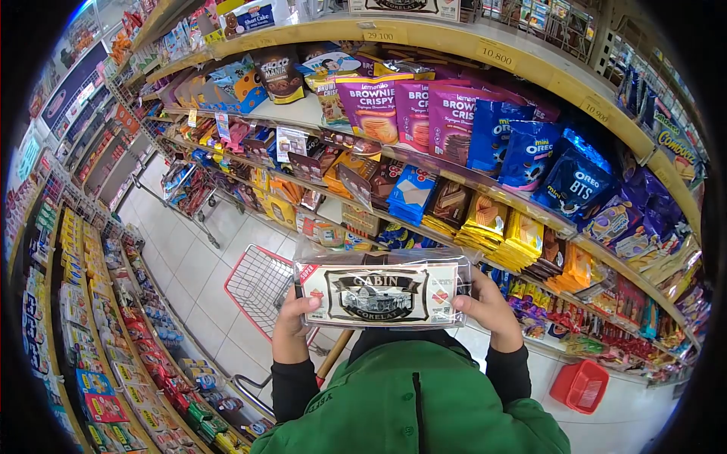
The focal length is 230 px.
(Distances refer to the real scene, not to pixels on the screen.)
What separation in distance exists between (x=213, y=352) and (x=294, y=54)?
59.49 inches

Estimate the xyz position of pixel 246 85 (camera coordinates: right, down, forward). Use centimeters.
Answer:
(-33.2, -41.0, 50.7)

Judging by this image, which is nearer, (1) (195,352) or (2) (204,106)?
(2) (204,106)

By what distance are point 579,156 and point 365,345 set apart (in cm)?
51.5

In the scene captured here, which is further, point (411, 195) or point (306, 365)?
point (411, 195)

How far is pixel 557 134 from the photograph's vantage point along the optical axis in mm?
259

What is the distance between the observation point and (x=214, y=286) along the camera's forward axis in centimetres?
127.0

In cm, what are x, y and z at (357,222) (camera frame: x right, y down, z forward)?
(-2.1, -2.8, 83.2)

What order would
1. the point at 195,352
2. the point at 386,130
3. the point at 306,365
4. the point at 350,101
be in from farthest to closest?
the point at 195,352 > the point at 386,130 > the point at 350,101 > the point at 306,365

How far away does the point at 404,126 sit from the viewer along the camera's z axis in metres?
0.398

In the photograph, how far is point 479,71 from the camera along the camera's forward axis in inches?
12.63

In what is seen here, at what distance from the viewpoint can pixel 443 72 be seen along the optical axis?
34.0 cm

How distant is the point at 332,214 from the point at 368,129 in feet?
1.844

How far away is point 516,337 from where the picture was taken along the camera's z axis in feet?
0.775

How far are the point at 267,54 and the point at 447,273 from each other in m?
0.629

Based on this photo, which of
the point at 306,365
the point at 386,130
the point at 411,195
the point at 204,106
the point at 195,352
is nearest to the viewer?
the point at 306,365

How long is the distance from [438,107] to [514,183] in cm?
18.7

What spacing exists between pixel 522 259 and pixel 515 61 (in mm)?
412

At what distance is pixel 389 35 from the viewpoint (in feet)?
0.753

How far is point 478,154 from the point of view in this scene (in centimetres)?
35.1

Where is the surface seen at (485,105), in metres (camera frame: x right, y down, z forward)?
(0.189, -0.192, 0.285)

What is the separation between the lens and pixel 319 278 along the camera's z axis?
0.891ft
